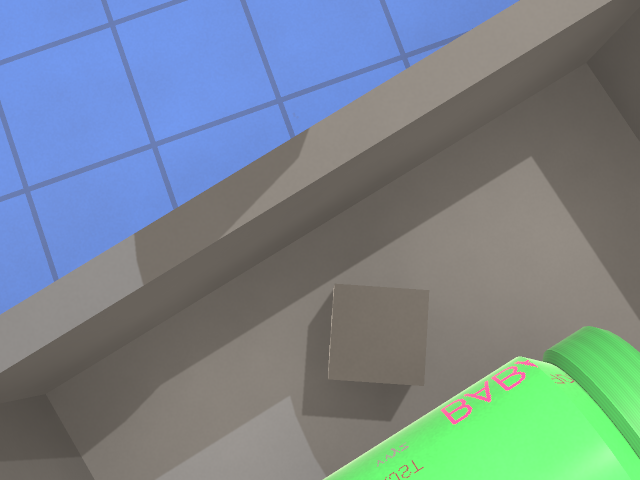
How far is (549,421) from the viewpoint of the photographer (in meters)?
0.18

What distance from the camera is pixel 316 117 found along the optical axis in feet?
0.81

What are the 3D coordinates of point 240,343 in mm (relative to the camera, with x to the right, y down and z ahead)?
(-22, 29, 237)

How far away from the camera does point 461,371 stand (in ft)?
0.77

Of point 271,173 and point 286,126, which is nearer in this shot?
point 271,173

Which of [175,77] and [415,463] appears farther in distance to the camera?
[175,77]

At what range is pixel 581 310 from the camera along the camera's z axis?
23.8 centimetres

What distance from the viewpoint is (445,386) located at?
0.23 m

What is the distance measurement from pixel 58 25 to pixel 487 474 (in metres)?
0.17

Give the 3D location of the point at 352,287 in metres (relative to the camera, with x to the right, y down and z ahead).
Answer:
(0.008, 0.012, 0.215)

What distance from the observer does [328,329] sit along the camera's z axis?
23.7cm

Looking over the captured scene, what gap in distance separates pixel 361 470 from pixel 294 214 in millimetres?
61

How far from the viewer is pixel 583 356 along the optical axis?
19.3 cm

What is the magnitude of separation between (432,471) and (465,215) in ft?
0.27

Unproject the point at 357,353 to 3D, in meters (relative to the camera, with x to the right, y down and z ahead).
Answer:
(0.009, 0.028, 0.213)

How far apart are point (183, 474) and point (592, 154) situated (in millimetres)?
146

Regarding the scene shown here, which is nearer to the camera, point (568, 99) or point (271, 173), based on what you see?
point (271, 173)

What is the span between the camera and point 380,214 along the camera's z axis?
241 mm

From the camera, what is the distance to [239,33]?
0.25m

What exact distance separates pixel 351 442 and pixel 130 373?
0.211ft
